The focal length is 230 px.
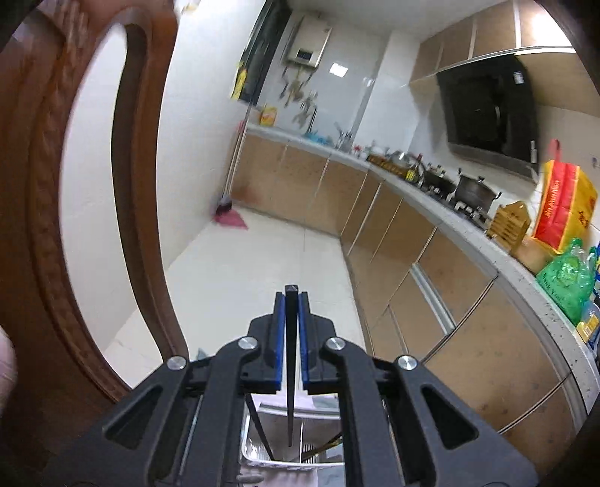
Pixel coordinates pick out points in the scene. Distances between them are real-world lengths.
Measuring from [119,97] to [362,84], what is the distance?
8.469ft

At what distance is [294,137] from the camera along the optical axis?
6.068 feet

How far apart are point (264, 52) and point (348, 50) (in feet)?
3.01

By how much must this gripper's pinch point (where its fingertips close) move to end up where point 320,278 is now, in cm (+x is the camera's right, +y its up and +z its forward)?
(20.7, -22.5, 144.7)

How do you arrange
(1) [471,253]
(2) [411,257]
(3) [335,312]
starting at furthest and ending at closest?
(3) [335,312], (2) [411,257], (1) [471,253]

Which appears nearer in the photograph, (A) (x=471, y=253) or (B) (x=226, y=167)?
(A) (x=471, y=253)

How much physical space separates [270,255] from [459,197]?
1.29 metres

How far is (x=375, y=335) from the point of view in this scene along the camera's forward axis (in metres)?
1.05

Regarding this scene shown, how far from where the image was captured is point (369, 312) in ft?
3.96

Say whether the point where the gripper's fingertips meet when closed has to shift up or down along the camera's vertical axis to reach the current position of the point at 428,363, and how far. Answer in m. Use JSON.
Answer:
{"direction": "down", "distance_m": 0.398}

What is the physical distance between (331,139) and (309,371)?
2.42 m

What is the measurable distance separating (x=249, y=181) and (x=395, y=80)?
1753 mm

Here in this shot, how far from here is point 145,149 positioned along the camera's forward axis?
168mm

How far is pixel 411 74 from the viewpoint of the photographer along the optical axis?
1573 millimetres

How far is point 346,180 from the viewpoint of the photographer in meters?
1.98

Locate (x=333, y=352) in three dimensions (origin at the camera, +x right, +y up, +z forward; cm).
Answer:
(1.5, -4.0, 7.4)

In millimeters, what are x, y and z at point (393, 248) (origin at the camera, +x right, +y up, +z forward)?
(564, -41, 1175)

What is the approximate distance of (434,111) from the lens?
165.9cm

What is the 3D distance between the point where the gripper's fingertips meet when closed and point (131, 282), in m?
0.18

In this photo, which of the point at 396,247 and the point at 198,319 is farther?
the point at 396,247

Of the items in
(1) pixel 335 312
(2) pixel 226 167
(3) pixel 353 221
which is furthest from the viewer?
(3) pixel 353 221

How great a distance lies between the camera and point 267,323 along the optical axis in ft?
0.32

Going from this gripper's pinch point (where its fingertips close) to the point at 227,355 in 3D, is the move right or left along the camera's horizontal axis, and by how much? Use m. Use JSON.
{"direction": "left", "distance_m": 0.022}

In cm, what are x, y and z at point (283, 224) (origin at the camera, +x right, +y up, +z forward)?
(-6.1, 16.2, 216.7)

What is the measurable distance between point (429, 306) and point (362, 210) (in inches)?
47.86

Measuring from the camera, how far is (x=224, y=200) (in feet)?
5.70
